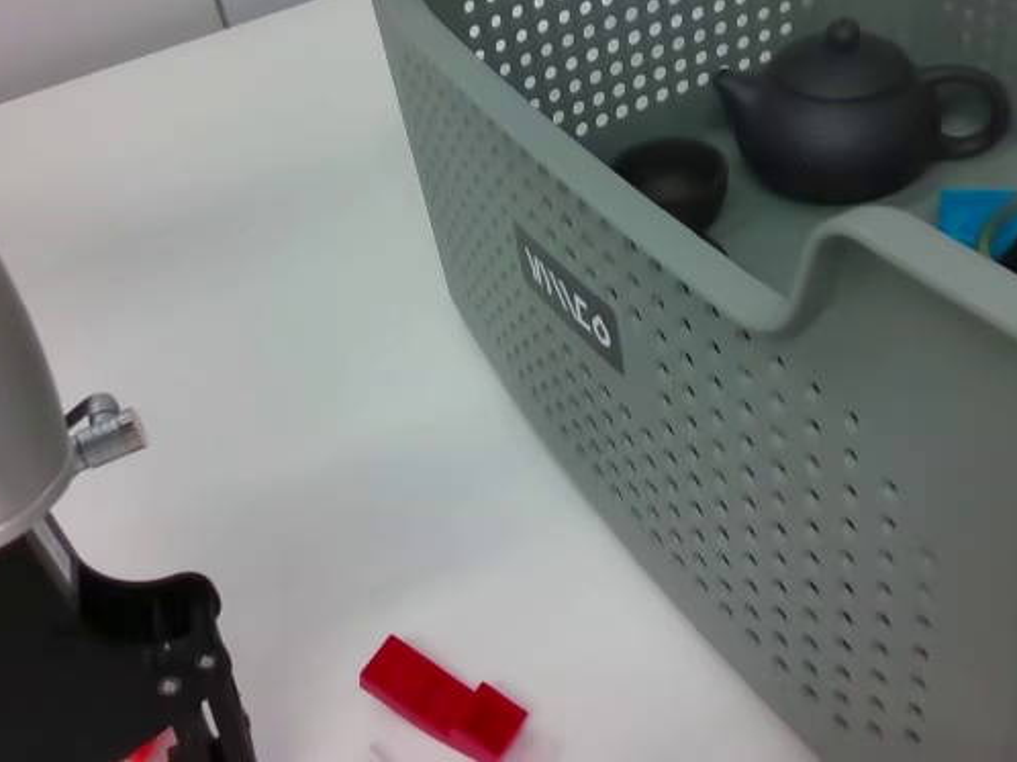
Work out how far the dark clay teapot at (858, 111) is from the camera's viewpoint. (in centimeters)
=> 49 centimeters
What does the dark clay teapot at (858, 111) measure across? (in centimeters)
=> 9 centimeters
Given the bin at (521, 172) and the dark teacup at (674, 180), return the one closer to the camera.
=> the bin
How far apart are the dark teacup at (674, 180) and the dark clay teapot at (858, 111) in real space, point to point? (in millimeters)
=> 77 millimeters
